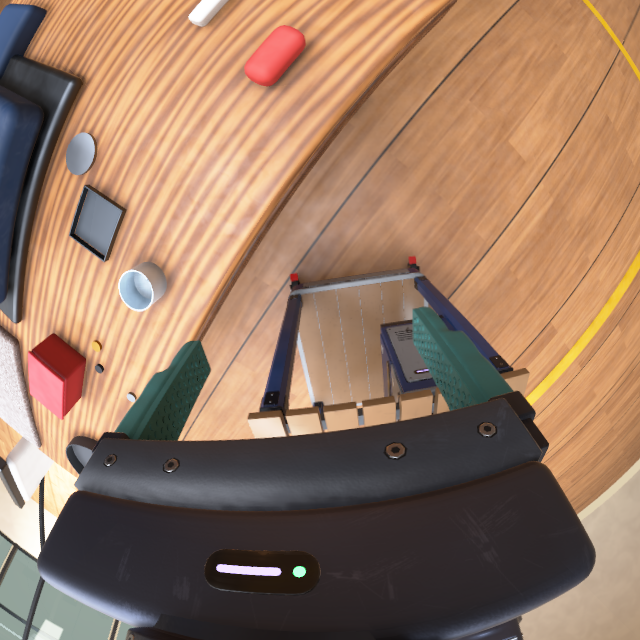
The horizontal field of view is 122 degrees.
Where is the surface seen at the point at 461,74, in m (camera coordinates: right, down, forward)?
(0.600, -1.041, 0.868)

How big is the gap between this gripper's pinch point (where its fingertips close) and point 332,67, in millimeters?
418

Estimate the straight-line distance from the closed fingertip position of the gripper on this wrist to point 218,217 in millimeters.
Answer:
357

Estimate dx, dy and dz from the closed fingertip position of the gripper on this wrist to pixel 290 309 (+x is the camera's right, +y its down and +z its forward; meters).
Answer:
(-0.093, -0.047, 0.859)

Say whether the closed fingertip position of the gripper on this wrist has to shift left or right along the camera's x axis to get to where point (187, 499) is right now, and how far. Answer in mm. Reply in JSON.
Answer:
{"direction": "left", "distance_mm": 20}

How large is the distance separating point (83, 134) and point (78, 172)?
0.071 m

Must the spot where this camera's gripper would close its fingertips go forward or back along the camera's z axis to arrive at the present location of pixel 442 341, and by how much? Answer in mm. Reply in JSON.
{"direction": "back", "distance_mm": 39}

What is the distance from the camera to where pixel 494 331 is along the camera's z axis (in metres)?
1.393

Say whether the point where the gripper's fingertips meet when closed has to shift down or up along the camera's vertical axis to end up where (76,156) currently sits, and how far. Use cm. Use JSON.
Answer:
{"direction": "up", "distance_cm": 30.6}

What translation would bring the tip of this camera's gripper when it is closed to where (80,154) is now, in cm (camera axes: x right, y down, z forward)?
(-42.0, -30.6, 20.3)

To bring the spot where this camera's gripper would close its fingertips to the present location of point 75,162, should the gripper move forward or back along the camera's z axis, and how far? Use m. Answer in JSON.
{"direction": "forward", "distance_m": 0.208}

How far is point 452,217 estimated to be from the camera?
1155mm

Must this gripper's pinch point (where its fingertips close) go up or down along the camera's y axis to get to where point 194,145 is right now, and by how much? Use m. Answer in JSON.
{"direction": "up", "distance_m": 0.278}

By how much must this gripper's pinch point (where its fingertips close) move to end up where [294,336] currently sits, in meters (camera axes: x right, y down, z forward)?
(-0.065, 0.036, 0.699)

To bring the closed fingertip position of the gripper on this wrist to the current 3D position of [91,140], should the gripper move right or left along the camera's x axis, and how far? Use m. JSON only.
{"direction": "left", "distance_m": 0.390}

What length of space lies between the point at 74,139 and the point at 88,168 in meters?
0.074

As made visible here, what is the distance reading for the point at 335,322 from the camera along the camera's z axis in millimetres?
1193

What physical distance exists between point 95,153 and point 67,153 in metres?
0.076

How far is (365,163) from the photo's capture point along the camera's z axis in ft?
3.512

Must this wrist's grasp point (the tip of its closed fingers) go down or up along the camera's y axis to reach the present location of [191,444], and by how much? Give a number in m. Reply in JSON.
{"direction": "down", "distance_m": 0.019}
